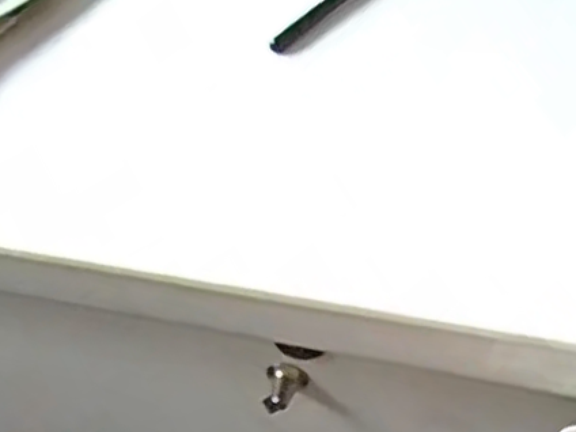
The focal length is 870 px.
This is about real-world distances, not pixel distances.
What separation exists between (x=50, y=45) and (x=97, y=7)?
45 millimetres

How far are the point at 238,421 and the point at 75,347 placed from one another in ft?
0.28

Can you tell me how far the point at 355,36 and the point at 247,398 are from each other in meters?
0.18

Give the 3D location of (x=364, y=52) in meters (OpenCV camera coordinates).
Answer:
(0.038, -0.081, 0.429)

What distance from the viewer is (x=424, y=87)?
1.422ft

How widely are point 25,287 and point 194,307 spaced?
0.231 feet

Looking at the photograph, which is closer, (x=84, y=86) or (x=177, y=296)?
(x=177, y=296)

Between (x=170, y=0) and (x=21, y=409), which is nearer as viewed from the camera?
(x=21, y=409)

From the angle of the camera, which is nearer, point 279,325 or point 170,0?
point 279,325

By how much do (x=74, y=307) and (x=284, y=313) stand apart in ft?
0.29

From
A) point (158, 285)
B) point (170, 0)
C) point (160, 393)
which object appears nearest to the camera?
point (158, 285)

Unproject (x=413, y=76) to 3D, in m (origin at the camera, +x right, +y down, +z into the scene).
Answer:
(0.062, -0.069, 0.433)

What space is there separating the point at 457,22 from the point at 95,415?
0.892 feet

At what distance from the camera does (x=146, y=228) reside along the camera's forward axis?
0.51 metres

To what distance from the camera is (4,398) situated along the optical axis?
45.0 centimetres

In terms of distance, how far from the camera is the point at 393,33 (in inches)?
17.13

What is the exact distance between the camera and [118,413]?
0.44 metres

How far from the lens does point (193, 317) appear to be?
12.81 inches

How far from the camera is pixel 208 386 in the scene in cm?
39.1

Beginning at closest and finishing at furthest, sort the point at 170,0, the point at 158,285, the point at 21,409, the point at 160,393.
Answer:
the point at 158,285
the point at 160,393
the point at 21,409
the point at 170,0

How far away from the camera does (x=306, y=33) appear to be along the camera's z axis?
1.381 ft

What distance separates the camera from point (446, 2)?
45.0 cm

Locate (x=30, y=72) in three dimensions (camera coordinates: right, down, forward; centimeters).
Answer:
(-12.6, -7.0, 41.5)
